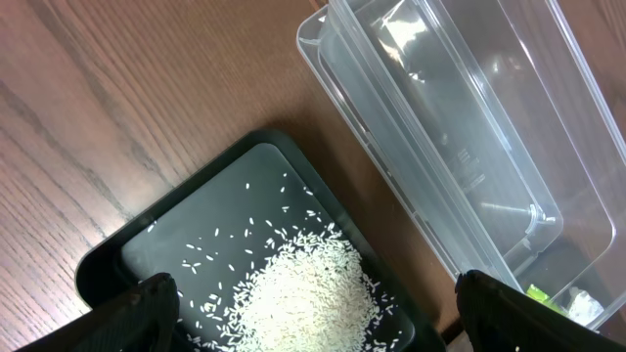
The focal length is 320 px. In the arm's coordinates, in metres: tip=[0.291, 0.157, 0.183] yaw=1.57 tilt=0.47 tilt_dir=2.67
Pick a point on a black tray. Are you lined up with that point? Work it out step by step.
Black tray: at (264, 161)
Going straight down, the gripper lands at: (264, 206)
Error right in the picture: about 0.000 m
Error up in the picture: about 0.040 m
Picture right, in the arm's axes = (cos(yaw), sin(yaw)) = (cos(1.57), sin(1.57)) = (0.001, 1.000)
Picture up, in the arm's axes = (-sin(yaw), cos(yaw)) = (-1.000, 0.001)
Move = error right * picture right + error up * picture up = 0.000 * (0.001, 1.000) + 0.040 * (-1.000, 0.001) = (-0.040, 0.000) m
Target = tip + move = (0.291, 0.157) + (-0.040, 0.000) = (0.251, 0.157) m
Distance to move = sqrt((-0.040)^2 + 0.000^2) = 0.040 m
Lined up (within 0.02 m)? 0.040 >= 0.02, so no
